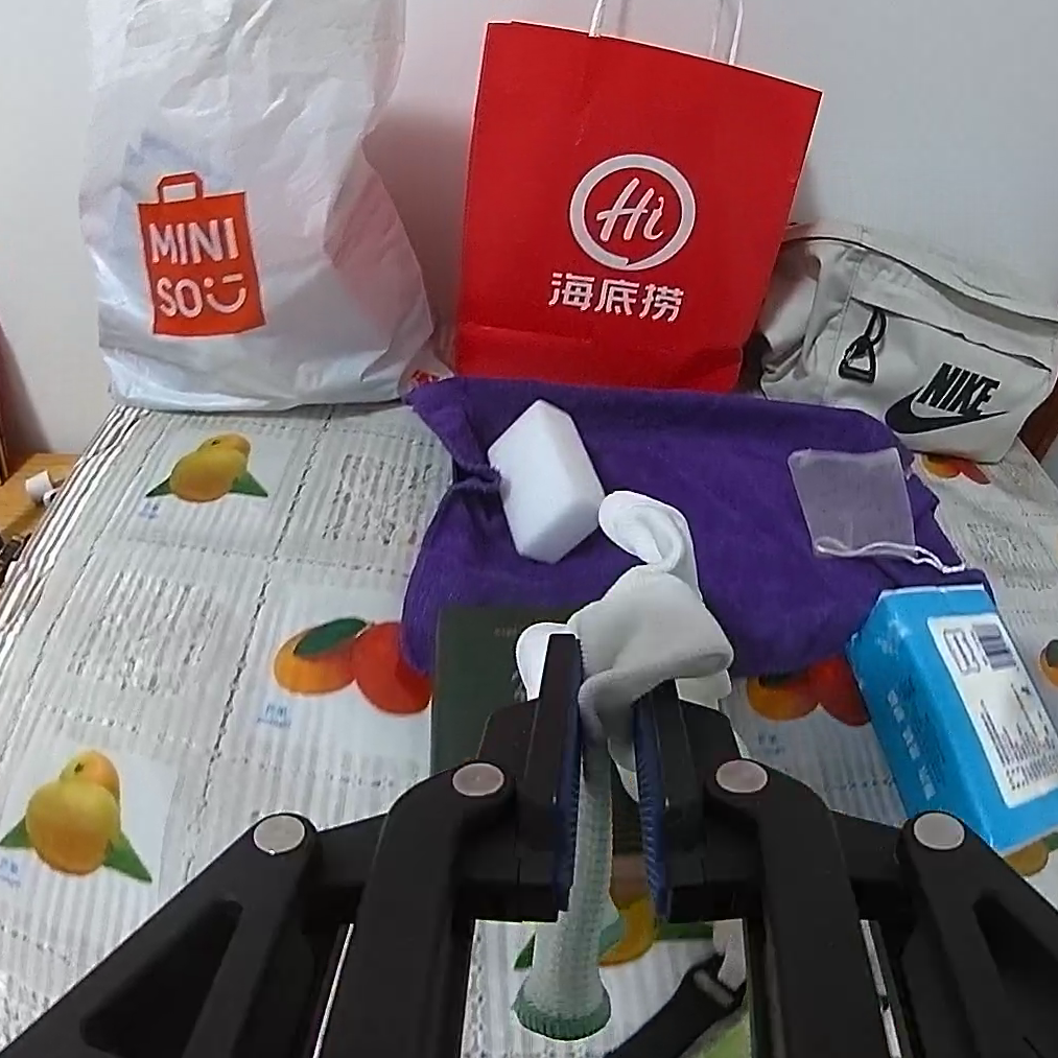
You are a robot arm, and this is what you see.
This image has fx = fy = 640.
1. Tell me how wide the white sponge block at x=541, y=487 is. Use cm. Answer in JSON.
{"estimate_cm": 5.6}
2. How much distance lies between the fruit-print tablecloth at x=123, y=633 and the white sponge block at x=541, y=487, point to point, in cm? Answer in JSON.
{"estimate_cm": 24.9}
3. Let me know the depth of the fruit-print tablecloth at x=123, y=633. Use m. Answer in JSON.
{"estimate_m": 0.265}
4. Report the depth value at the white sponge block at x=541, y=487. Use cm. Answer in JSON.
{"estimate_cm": 34.9}
